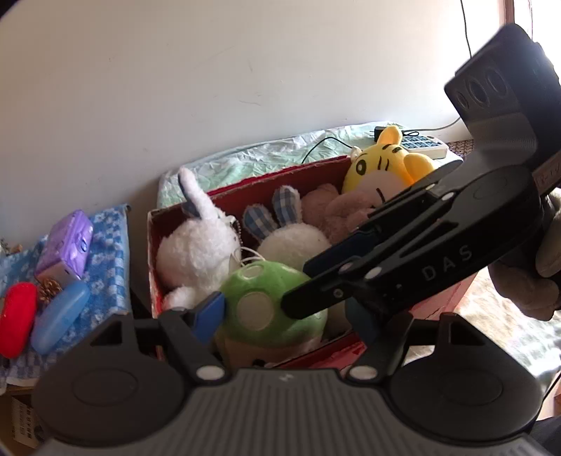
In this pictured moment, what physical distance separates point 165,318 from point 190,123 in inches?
23.13

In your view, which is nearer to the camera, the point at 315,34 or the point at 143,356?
the point at 143,356

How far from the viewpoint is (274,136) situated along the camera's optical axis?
0.67 metres

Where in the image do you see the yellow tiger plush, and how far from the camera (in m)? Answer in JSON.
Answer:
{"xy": [382, 164], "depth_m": 0.244}

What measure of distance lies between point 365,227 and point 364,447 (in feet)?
0.50

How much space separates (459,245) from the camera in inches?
2.87

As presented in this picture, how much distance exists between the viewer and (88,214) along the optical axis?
54.9 centimetres

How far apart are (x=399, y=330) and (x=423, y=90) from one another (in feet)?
3.30

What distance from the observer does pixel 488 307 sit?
0.842ft

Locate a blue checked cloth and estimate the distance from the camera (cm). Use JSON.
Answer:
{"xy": [105, 245], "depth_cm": 40.9}

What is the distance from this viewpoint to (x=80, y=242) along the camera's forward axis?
375 mm

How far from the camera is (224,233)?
0.20 m

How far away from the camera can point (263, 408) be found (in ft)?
0.16

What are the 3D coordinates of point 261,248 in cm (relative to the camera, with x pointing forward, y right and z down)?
(22.9, -2.4, 1.3)

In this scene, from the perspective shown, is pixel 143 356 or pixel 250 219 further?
pixel 250 219

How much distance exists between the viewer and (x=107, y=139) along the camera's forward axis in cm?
48.0

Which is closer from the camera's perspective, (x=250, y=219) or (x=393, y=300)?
(x=393, y=300)

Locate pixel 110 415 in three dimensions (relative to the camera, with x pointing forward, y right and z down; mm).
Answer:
(36, -39, 40)

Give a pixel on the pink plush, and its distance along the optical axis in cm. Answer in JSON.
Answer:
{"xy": [333, 210], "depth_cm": 25.4}

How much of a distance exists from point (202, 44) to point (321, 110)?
0.38 metres
